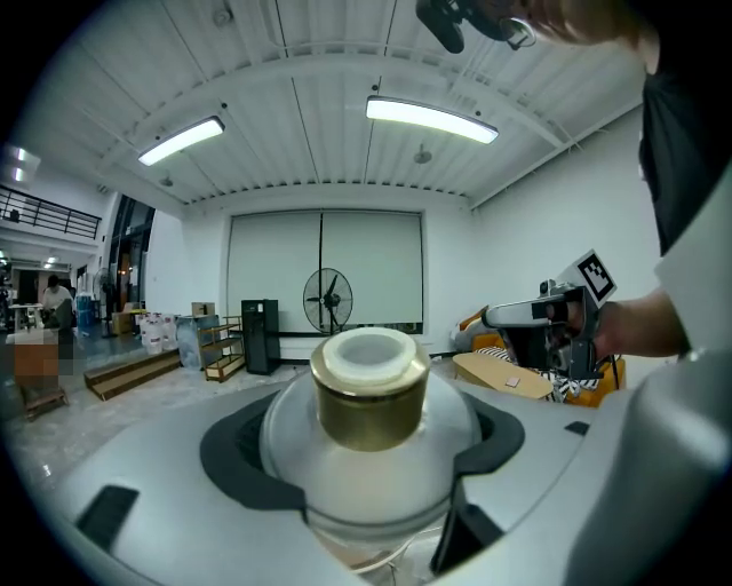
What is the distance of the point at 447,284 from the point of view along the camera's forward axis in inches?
109.99

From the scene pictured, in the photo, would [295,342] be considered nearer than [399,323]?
Yes

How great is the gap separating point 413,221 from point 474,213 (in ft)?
4.025

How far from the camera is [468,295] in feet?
9.227

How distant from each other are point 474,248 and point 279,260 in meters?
3.463

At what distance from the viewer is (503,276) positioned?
230.1 centimetres

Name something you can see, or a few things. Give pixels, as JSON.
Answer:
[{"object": "container", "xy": [370, 395]}]

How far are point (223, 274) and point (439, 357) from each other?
4044 millimetres

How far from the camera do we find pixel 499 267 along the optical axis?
7.836ft

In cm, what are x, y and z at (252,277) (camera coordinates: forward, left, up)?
(268.1, 201.9, 29.1)

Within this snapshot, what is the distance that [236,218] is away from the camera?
2.633 metres

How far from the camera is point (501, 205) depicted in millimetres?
2191

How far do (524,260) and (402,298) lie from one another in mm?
1965

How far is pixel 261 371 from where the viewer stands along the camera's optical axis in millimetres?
2091

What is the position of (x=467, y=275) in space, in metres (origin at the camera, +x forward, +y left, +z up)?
(2.819, -1.763, 0.337)

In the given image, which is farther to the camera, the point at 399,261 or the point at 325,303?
the point at 399,261

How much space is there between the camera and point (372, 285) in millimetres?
2855
